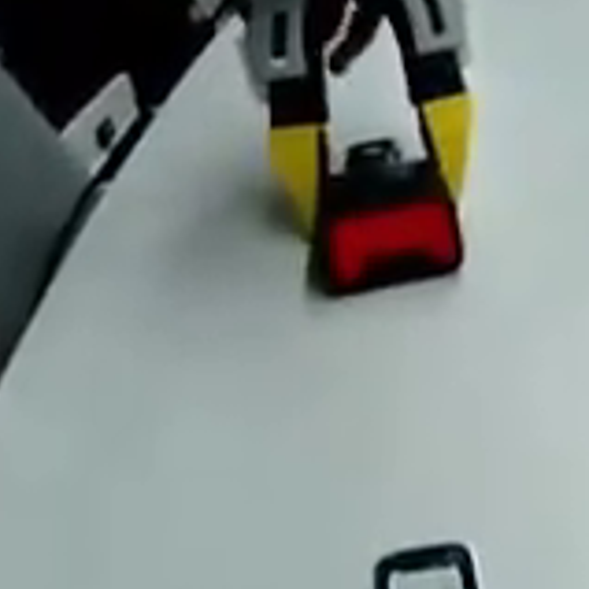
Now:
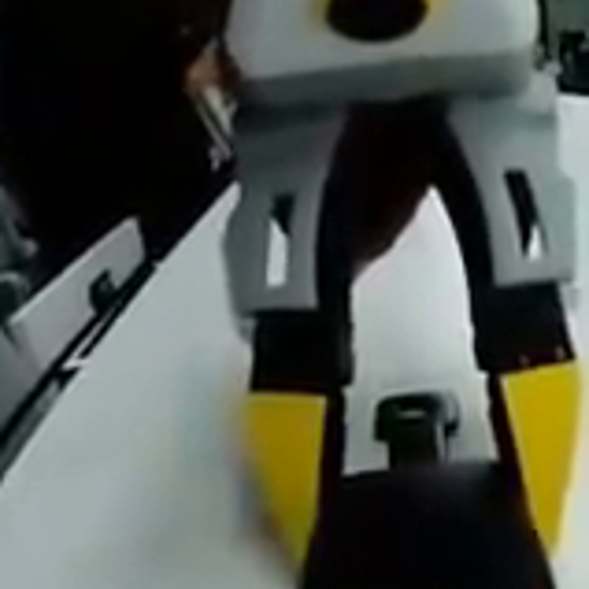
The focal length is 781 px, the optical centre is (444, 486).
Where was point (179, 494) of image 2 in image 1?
[217, 217]
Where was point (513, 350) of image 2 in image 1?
[430, 88]
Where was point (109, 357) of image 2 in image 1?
[144, 158]
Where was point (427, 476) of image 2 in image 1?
[383, 168]
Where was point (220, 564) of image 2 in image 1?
[251, 243]
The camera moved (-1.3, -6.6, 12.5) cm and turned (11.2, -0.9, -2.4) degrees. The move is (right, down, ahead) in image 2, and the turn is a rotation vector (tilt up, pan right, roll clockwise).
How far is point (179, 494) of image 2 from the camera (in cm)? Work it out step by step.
Same point in image 1: (217, 217)
Lens distortion: too large to triangulate
Estimated depth ≈ 24.2 cm
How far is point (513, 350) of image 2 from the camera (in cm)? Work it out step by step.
Same point in image 1: (430, 88)
Lens distortion: too large to triangulate
Estimated depth ≈ 19.1 cm
